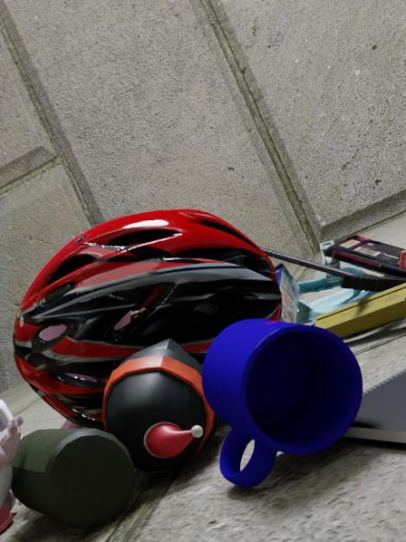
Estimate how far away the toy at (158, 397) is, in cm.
67.4
